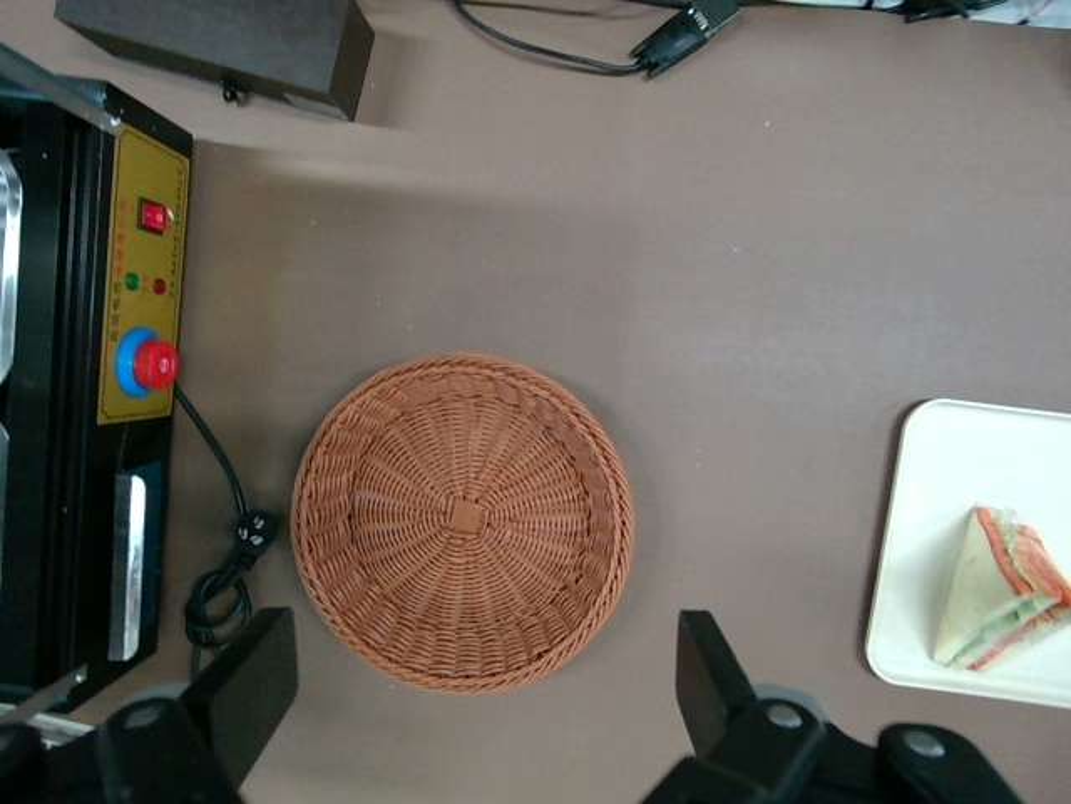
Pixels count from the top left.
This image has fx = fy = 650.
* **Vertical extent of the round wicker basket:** 56 mm.
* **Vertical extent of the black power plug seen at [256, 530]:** 32 mm.
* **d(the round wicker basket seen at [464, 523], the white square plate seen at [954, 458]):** 447 mm.
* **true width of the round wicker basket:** 291 mm.
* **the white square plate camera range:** 582 mm.
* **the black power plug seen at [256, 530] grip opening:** 40 mm.
